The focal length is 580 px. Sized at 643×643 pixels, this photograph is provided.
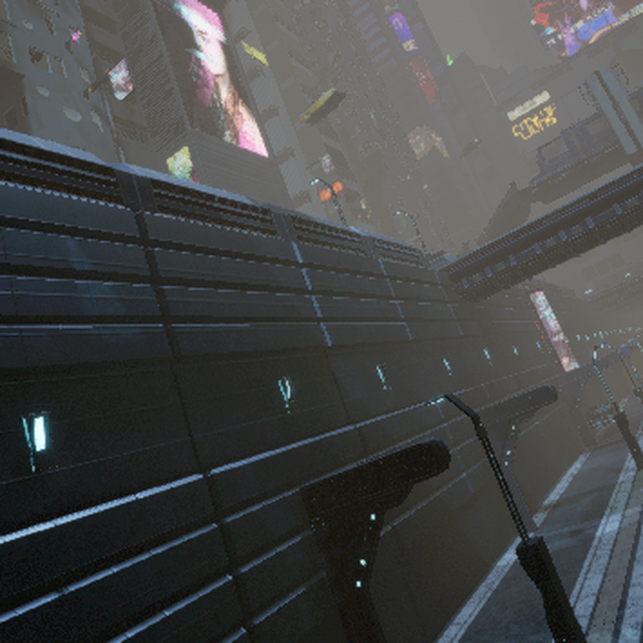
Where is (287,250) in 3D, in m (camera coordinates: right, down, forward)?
(-1.00, -2.25, 17.86)

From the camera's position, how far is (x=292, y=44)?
7456cm

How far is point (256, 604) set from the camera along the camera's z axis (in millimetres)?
11771

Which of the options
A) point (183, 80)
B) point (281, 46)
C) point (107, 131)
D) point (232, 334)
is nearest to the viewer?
point (232, 334)

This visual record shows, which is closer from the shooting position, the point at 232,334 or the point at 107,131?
the point at 232,334

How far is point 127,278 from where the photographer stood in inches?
490

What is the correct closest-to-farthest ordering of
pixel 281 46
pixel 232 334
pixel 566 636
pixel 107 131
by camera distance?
pixel 566 636, pixel 232 334, pixel 107 131, pixel 281 46

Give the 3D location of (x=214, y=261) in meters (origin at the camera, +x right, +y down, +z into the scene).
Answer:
(-2.65, -1.58, 14.84)

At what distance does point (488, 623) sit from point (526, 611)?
1054 mm

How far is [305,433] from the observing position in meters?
15.4

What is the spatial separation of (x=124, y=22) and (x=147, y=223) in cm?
3392

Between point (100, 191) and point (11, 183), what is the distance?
2.06 metres

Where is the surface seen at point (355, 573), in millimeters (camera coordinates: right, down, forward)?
(826, 5453, 13405)

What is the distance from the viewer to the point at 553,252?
27.1 m

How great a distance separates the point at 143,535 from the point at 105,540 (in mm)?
712

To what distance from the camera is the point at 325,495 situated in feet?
44.7

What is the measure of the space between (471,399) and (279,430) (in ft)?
42.6

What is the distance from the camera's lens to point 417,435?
1992 cm

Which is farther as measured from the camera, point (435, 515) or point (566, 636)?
point (435, 515)

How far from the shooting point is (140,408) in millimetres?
11642

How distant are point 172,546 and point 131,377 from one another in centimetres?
317

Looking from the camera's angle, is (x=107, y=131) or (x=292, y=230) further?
(x=107, y=131)

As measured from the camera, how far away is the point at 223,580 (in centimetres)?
1143
